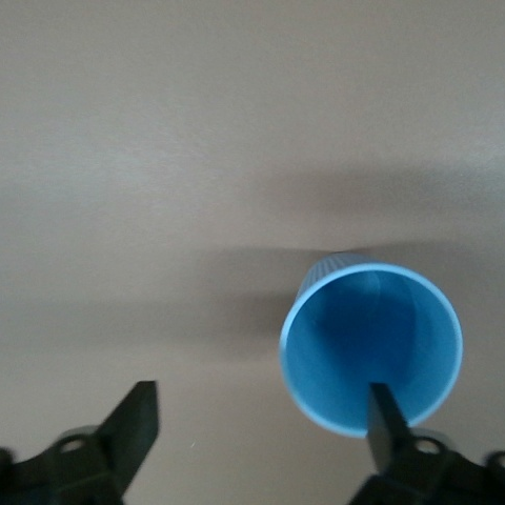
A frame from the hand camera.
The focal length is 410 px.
sideways offset of the blue cup located at x=371, y=347 from fingertips (m): right: 0.061
the blue cup located at x=371, y=347 distance along gripper axis (m): 0.084
